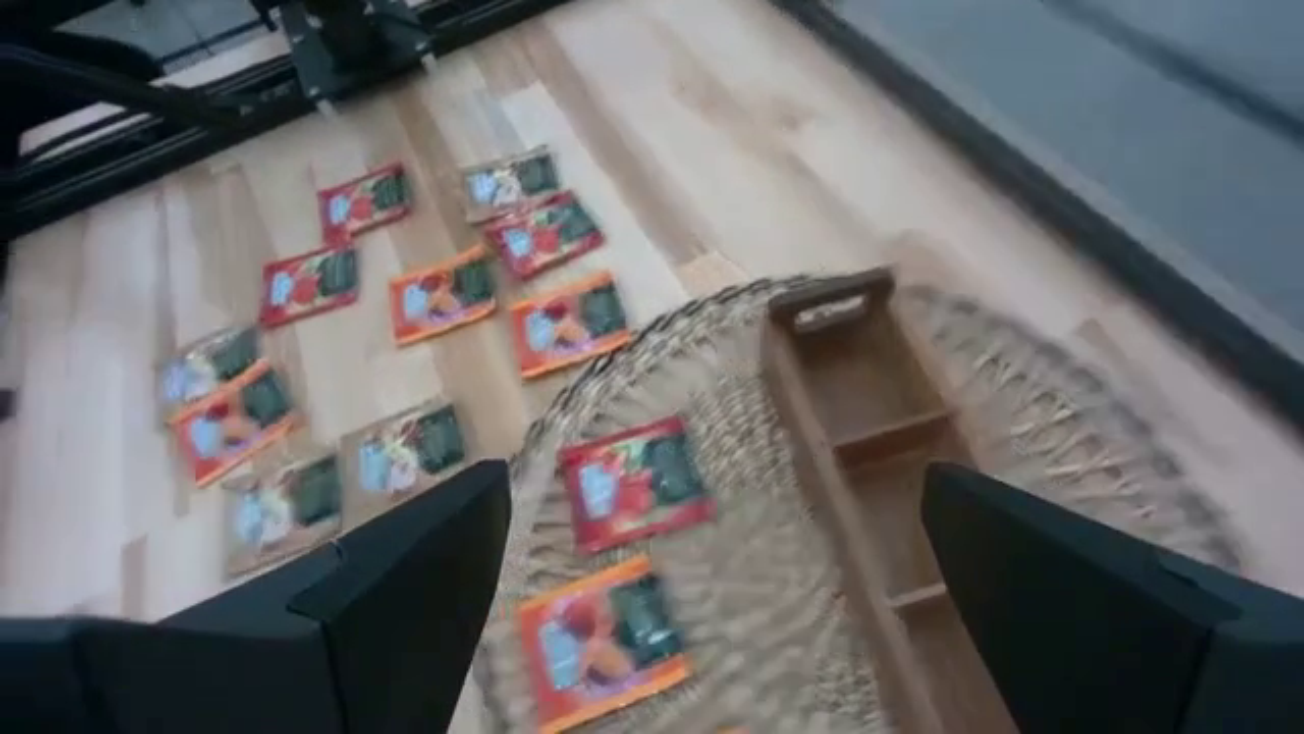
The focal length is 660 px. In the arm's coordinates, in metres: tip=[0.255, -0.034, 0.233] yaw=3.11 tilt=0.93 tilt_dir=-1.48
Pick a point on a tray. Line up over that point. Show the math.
Tray: pixel (858, 396)
Where the gripper would land: (755, 679)
Error right in the picture ~ 0.067 m
Error up in the picture ~ 0.140 m
Picture right, in the arm's axes = (cos(yaw), sin(yaw)) = (cos(3.11), sin(3.11)) = (-1.000, 0.032)
Picture up, in the arm's axes = (-sin(yaw), cos(yaw)) = (-0.032, -1.000)
Move = error right * picture right + error up * picture up = 0.067 * (-1.000, 0.032) + 0.140 * (-0.032, -1.000) = (-0.071, -0.138) m
New position = tip + move = (0.255, -0.034) + (-0.071, -0.138) = (0.184, -0.172) m
Length of the move = sqrt((-0.071)**2 + (-0.138)**2) = 0.155 m
Lined up to begin with (within 0.02 m)? 0.155 >= 0.02, so no
